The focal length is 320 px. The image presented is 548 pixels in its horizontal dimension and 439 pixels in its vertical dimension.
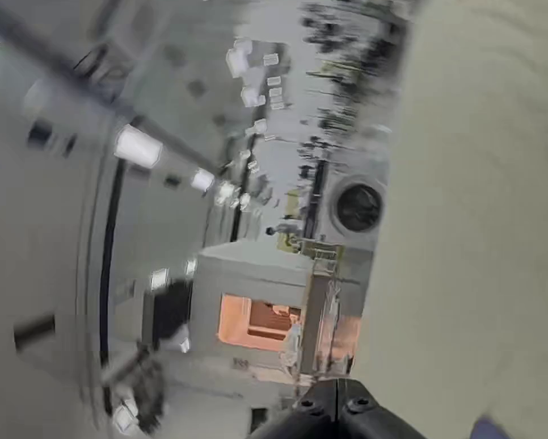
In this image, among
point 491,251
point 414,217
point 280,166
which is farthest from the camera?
point 280,166

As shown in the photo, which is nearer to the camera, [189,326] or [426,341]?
[426,341]

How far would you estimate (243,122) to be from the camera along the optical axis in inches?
385.27

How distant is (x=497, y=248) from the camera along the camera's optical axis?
1.305 feet

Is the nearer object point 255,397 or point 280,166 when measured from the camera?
point 255,397

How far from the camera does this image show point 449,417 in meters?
0.410

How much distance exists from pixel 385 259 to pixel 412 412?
54.1 cm

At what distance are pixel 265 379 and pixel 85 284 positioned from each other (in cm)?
444.7

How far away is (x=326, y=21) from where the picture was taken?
14.646 ft

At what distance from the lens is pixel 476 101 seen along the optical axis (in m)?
0.535

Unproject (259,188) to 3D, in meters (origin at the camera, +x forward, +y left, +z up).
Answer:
(9.711, 0.446, 0.923)

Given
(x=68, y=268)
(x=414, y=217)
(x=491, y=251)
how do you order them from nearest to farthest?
(x=491, y=251) → (x=414, y=217) → (x=68, y=268)

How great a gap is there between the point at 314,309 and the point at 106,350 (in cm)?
427.5

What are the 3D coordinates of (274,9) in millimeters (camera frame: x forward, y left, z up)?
(6534, 190, 4854)

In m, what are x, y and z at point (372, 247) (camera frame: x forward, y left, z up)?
(2.213, -0.700, -0.201)

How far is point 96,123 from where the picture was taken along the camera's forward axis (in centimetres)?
584.7

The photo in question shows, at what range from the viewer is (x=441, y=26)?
0.799 m

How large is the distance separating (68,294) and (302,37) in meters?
7.442

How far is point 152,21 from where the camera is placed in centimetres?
357.8

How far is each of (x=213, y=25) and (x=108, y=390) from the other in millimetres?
7778

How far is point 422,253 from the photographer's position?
0.696 meters

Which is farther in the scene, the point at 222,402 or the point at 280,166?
the point at 280,166

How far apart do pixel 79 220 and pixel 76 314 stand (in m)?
1.973
